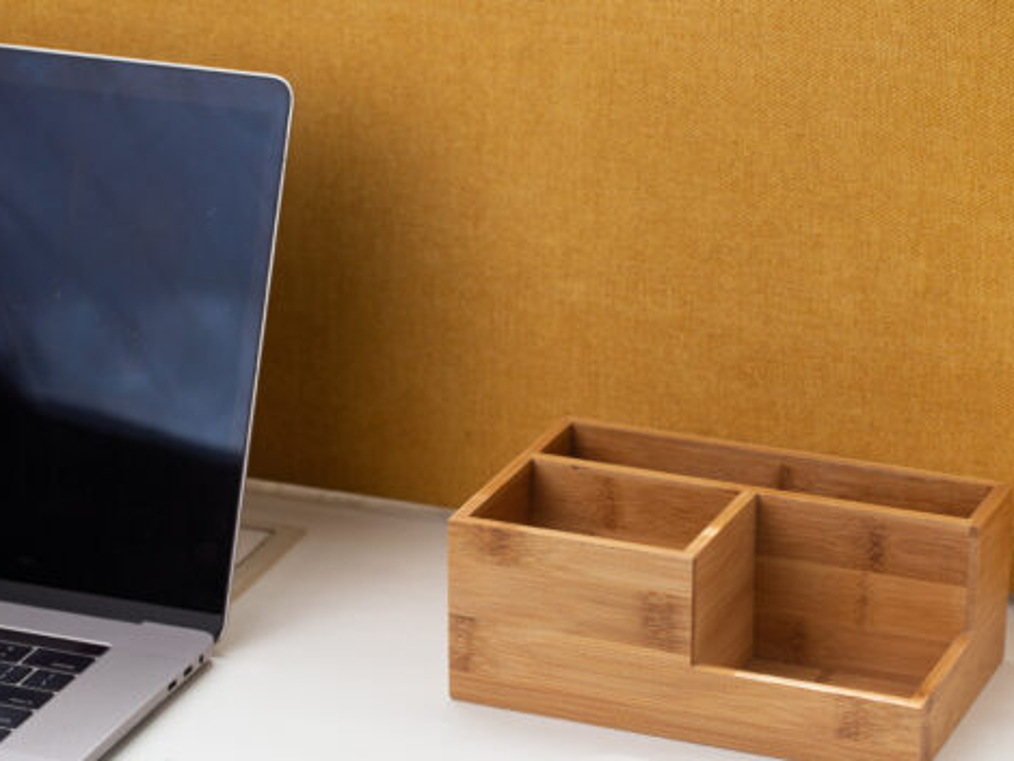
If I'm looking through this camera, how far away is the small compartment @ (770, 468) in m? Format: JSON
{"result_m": 1.29}
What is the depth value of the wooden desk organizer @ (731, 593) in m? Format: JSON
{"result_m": 1.23}
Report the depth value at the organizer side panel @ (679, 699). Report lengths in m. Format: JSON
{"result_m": 1.19}
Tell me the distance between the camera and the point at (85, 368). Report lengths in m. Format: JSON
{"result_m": 1.30}
